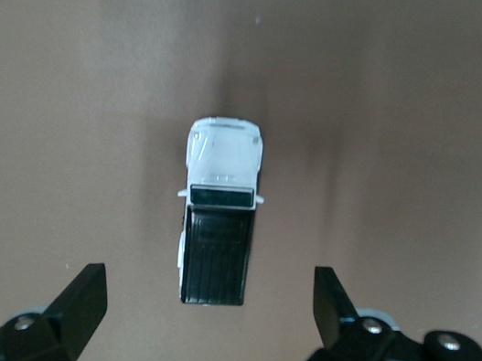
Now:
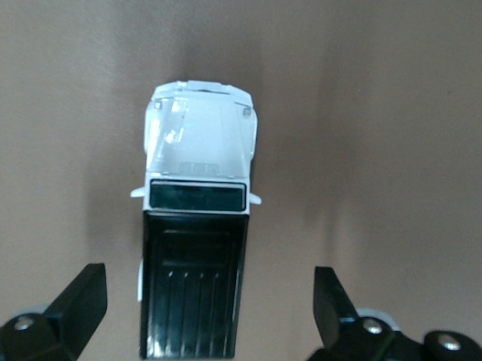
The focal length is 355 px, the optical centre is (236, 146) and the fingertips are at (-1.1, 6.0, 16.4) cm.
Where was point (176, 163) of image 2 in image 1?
[207, 174]
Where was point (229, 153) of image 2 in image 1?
[242, 168]
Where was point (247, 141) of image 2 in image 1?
[255, 160]
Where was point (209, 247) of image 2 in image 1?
[231, 230]
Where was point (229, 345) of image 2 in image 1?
[239, 296]
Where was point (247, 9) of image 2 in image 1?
[258, 65]
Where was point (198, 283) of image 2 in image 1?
[221, 254]
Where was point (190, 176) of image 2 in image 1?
[216, 183]
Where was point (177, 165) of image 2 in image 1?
[208, 176]
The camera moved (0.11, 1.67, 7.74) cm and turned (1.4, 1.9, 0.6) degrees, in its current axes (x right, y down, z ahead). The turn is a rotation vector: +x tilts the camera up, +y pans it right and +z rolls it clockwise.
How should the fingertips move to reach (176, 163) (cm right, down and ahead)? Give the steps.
Same point in image 1: (207, 174)
Lens distortion: small
Corrected for the turn = (207, 174) rotated by (-1.4, -1.9, -0.6) degrees = (195, 183)
Parallax in y = 183 − 163 = 20 px
Pixels from centre = 183 − 146 = 37 px
Depth = (focal length × move down − pixels from centre × move ahead) / parallax = (355 × 1.67 − 37 × 7.74) / 20 = (592.85 − 286.38) / 20 = 306.47 / 20 = 15.3 cm
Right of the camera = (x − centre x) × depth / focal length = (176 − 236) × 15.3 / 355 = -2.6 cm
Down from the camera = (y − centre y) × depth / focal length = (163 − 146) × 15.3 / 355 = 0.7 cm
From the fingertips = (right, down, depth) − fingertips = (-2.6, 0.7, 15.3) − (-1.1, 6.0, 16.4) = (-1.5, -5.3, -1.1) cm
Between the fingers? no
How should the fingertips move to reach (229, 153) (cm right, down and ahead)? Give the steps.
Same point in image 1: (242, 168)
Lens distortion: small
Corrected for the turn = (242, 168) rotated by (-1.4, -1.9, -0.6) degrees = (231, 177)
Parallax in y = 177 − 153 = 24 px
Pixels from centre = 177 − 146 = 31 px
Depth = (focal length × move down − pixels from centre × move ahead) / parallax = (355 × 1.67 − 31 × 7.74) / 24 = (592.85 − 239.94) / 24 = 352.91 / 24 = 14.7 cm
Right of the camera = (x − centre x) × depth / focal length = (229 − 236) × 14.7 / 355 = -0.3 cm
Down from the camera = (y − centre y) × depth / focal length = (153 − 146) × 14.7 / 355 = 0.3 cm
From the fingertips = (right, down, depth) − fingertips = (-0.3, 0.3, 14.7) − (-1.1, 6.0, 16.4) = (0.8, -5.7, -1.7) cm
Between the fingers? no
